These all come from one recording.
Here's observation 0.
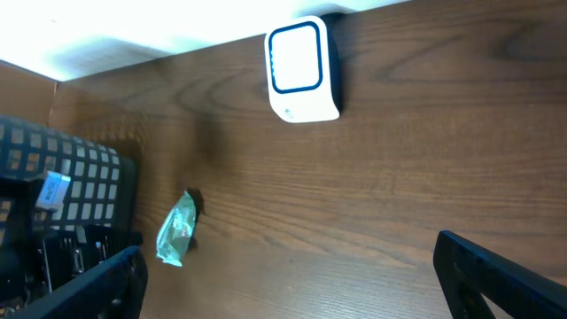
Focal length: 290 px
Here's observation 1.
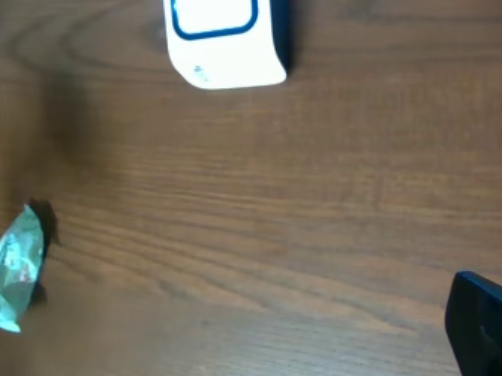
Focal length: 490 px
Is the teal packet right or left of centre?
left
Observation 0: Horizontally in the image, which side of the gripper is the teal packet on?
left
